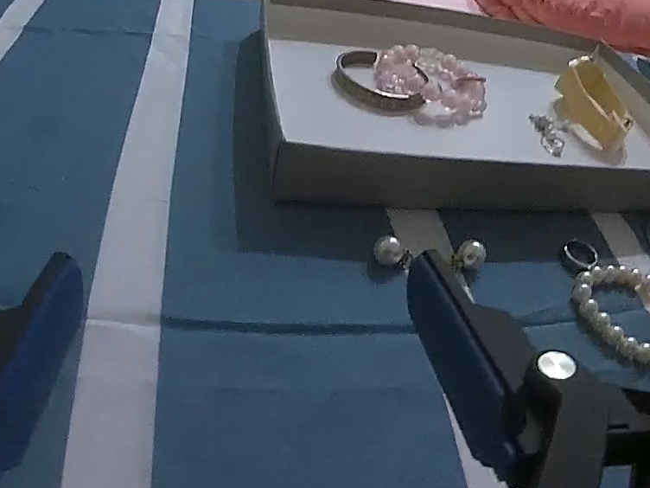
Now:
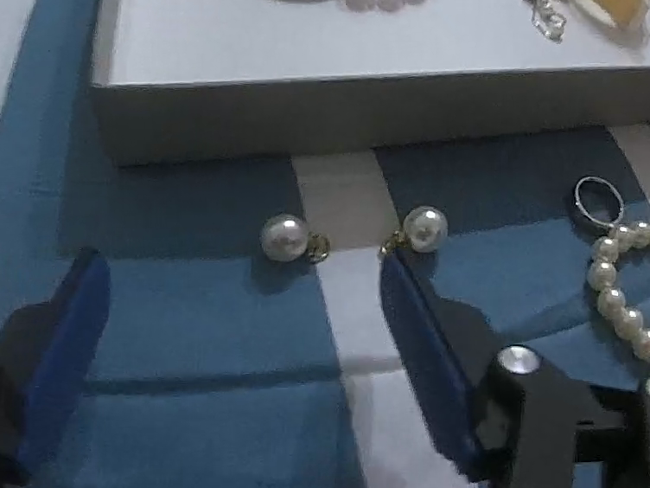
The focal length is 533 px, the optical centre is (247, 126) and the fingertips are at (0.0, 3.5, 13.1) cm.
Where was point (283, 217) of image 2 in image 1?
[389, 237]
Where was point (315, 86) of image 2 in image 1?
[413, 160]
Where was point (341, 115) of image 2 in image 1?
[422, 183]
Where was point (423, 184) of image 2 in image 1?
[467, 232]
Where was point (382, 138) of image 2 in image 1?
[443, 202]
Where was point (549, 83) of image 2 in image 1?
[554, 174]
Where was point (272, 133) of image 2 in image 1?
[379, 189]
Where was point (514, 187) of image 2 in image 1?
[525, 240]
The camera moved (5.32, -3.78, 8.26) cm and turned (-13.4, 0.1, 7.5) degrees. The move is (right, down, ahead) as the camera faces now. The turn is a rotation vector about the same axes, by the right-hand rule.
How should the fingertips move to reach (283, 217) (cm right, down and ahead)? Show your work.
In image 1: (389, 237)
Lens distortion: small
Without the rotation = (389, 237) rotated by (13.4, -0.1, -7.5) degrees = (391, 92)
Parallax in y = 92 - 217 = -125 px
Pixels from centre = 92 - 126 = -34 px
Depth = (focal length * move down - pixels from centre * move ahead) / parallax = (533 * (-3.78) - (-34) * 8.26) / (-125) = (-2014.74 - (-280.84)) / (-125) = -1733.9 / (-125) = 13.9 cm
Right of the camera = (x - centre x) * depth / focal length = (283 - 247) * 13.9 / 533 = 0.9 cm
Down from the camera = (y - centre y) * depth / focal length = (217 - 126) * 13.9 / 533 = 2.4 cm
From the fingertips = (right, down, depth) - fingertips = (0.9, 2.4, 13.9) - (0.0, 3.5, 13.1) = (0.9, -1.1, 0.8) cm
If I closed now, would that point be between the fingertips? maybe
